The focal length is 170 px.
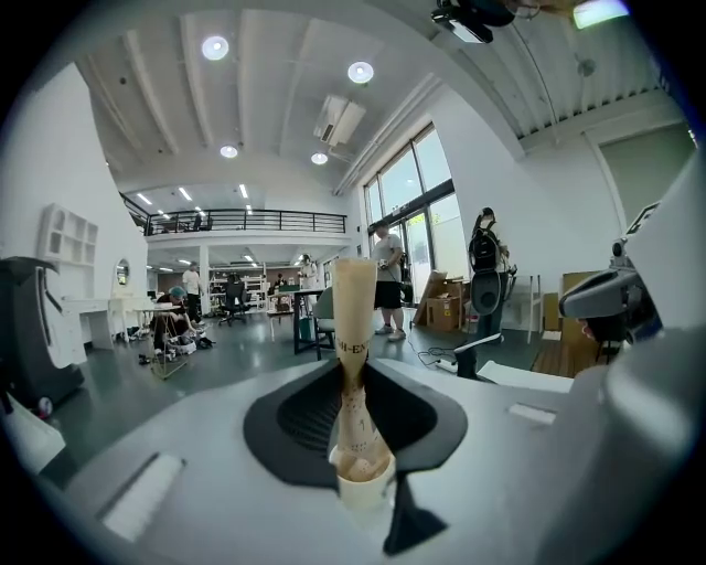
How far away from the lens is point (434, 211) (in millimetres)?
3440

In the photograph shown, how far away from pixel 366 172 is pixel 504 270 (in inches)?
204.99

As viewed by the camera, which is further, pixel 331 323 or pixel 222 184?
pixel 222 184

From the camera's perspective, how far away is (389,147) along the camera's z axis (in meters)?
3.91

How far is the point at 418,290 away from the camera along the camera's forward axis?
13.271 feet

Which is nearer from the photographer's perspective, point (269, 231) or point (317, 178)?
point (269, 231)

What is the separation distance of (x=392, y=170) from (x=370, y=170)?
779 mm

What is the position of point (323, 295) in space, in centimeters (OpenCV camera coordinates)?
(-22.2, 13.8, 130.5)

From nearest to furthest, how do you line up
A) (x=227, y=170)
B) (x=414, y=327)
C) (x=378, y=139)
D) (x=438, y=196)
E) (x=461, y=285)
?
1. (x=461, y=285)
2. (x=414, y=327)
3. (x=438, y=196)
4. (x=378, y=139)
5. (x=227, y=170)

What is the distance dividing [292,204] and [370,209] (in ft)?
9.75

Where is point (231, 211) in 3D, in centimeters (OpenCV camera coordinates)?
(-437.4, -241.7, 503.6)

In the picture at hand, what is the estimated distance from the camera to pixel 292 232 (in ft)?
18.78

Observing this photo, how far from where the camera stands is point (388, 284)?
85.53 inches

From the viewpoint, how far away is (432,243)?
3.53 meters

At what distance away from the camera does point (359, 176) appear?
5439 millimetres

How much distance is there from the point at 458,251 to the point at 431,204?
4.216 feet

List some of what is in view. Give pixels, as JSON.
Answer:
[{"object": "toothbrush", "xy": [356, 320]}]

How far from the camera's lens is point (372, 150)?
4.31 metres
